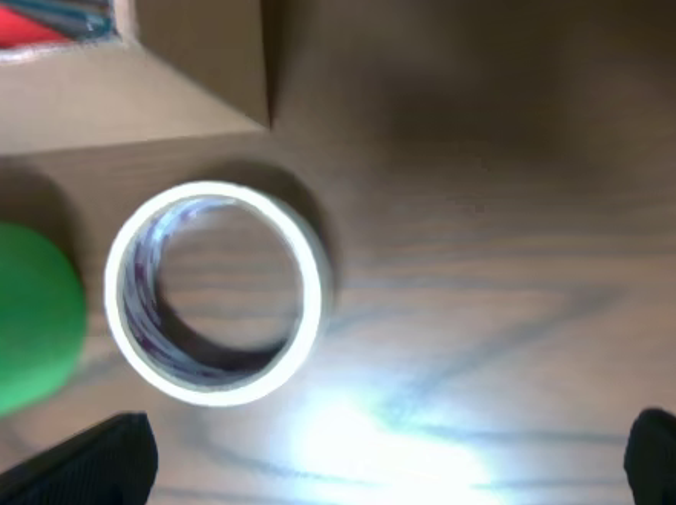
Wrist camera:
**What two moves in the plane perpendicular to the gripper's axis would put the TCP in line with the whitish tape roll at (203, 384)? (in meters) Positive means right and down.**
[-0.077, 0.059]

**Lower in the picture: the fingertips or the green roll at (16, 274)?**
the fingertips

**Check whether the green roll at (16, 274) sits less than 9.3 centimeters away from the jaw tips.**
no

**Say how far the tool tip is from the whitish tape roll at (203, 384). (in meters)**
0.135

